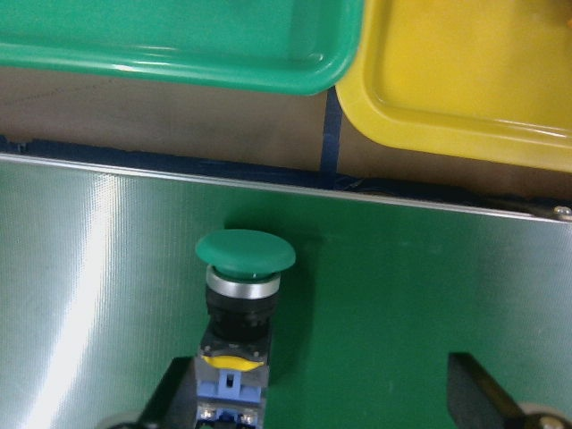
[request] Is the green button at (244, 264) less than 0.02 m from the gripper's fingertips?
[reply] no
